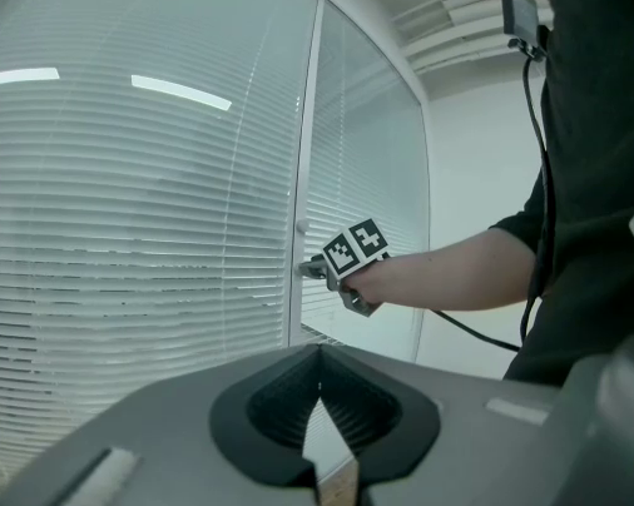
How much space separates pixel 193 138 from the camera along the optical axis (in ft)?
0.926

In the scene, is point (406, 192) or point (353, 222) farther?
point (406, 192)

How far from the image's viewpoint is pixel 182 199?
28.3 cm

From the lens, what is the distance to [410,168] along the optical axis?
851 mm

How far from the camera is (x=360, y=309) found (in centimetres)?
32.5

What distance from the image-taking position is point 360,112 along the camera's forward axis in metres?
0.584

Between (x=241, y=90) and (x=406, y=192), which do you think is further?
(x=406, y=192)

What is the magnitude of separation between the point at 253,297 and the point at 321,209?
273mm

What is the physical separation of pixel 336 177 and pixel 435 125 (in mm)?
1248

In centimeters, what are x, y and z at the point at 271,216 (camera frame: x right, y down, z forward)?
(-9.8, -8.0, 39.8)

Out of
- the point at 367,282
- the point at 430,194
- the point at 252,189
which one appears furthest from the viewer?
the point at 430,194

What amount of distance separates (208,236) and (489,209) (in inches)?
53.54

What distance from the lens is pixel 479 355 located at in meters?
0.803

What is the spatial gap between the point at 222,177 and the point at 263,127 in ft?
0.508

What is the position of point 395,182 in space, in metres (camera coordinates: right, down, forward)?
(0.332, -0.304, 0.744)

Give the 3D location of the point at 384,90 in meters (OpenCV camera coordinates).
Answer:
(0.308, -0.766, 0.701)

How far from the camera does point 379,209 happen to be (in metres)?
0.665

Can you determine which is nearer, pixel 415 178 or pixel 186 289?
pixel 186 289

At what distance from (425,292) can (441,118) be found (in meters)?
1.569

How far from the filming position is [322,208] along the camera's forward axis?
1.607 feet

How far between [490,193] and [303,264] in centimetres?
123.7

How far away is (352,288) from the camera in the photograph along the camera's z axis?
1.017 feet

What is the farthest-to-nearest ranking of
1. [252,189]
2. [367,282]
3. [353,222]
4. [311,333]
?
1. [353,222]
2. [311,333]
3. [252,189]
4. [367,282]
